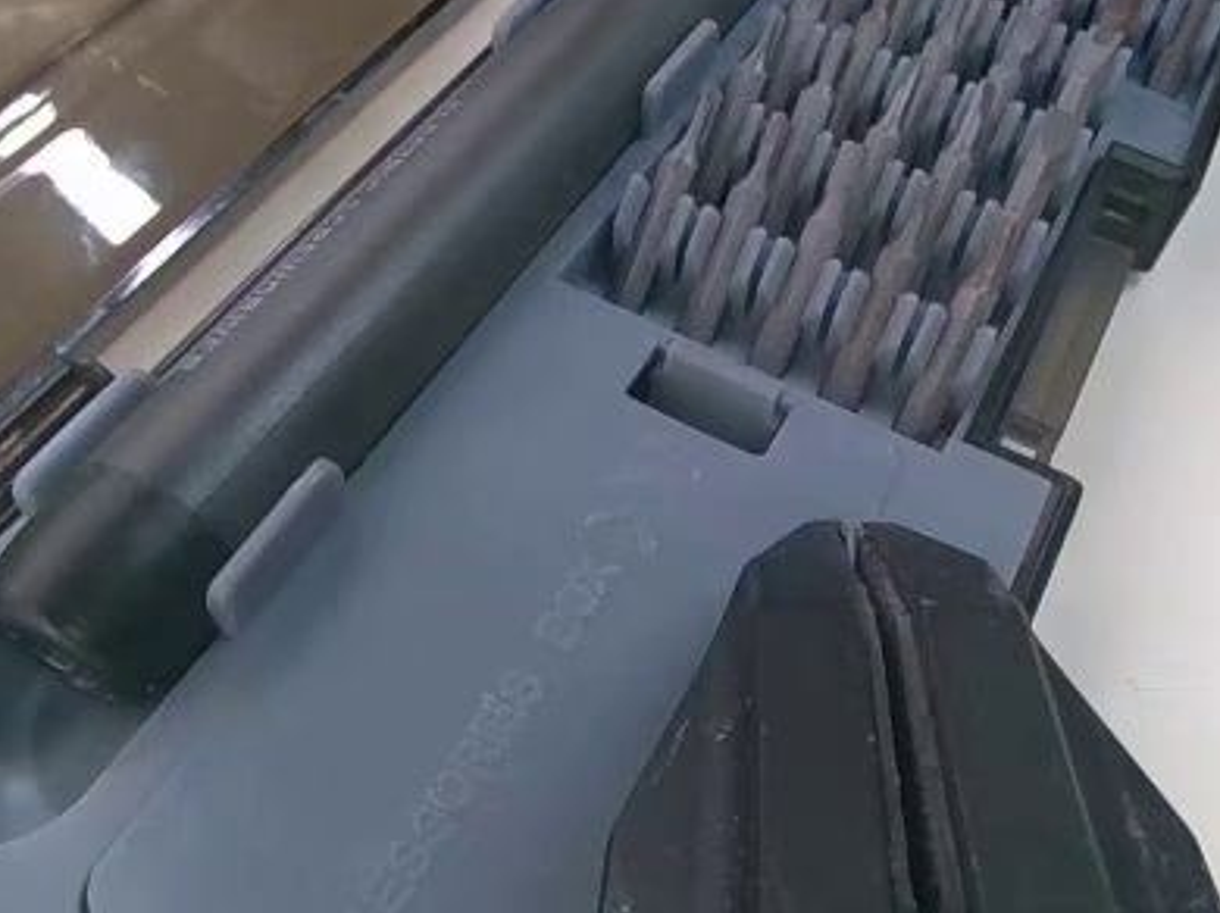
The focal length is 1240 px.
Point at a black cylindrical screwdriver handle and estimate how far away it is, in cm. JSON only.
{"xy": [427, 248], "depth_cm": 11.0}
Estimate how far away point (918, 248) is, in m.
0.12
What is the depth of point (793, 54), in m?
0.14
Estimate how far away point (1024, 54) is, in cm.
13.8
